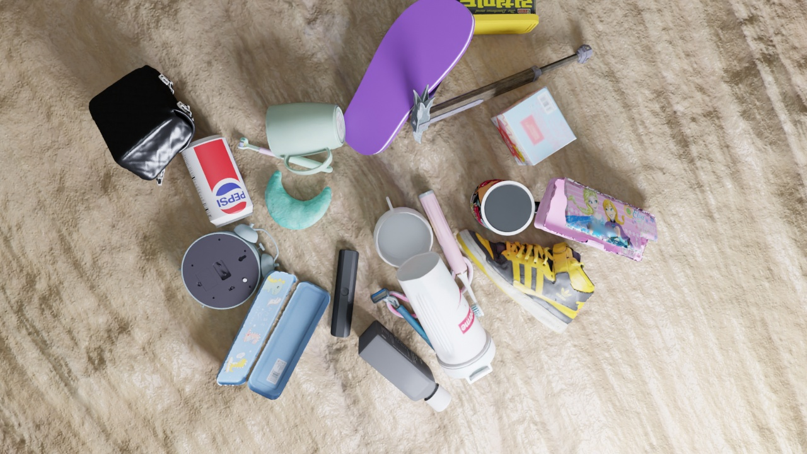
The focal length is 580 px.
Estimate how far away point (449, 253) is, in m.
0.924
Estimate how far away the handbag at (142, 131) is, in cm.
86.5
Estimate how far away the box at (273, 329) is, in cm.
94.7
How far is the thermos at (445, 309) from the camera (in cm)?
89.5
